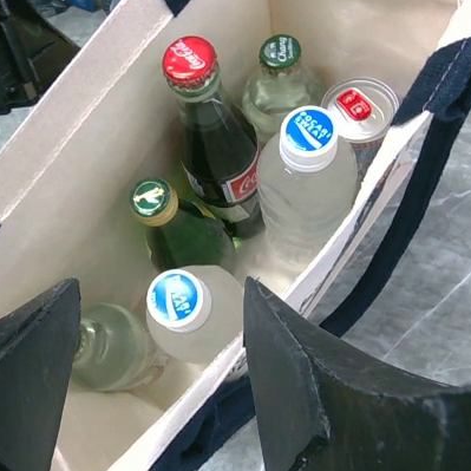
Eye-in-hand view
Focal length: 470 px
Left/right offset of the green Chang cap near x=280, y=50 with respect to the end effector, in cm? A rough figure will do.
7 cm to the right to line up with the green Chang cap near x=280, y=50.
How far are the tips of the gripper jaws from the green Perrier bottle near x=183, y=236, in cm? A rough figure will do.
approx 17 cm
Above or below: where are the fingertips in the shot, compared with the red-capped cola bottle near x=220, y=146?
In the shot, the fingertips are below the red-capped cola bottle near x=220, y=146.
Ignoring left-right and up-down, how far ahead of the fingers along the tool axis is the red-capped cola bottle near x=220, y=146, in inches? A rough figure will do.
That'd be 6 in.
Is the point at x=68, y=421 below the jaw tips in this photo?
Yes.
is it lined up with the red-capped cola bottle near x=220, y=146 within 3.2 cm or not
no
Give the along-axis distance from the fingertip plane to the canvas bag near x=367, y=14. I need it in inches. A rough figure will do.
The canvas bag near x=367, y=14 is 8 in ahead.
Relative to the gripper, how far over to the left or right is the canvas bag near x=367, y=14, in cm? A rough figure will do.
12 cm to the right to line up with the canvas bag near x=367, y=14.
